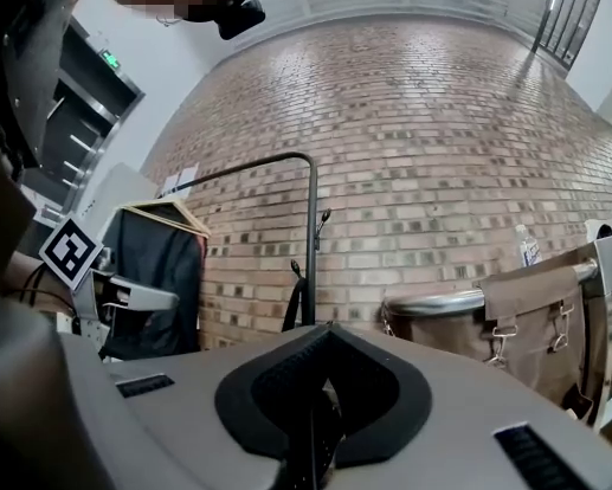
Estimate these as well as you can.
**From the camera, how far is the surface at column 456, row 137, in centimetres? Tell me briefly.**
Roughly 62 cm from the viewpoint.

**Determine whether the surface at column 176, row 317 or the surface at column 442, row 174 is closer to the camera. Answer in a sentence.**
I'd say the surface at column 442, row 174.

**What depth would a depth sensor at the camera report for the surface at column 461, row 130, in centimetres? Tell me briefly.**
Approximately 62 cm.

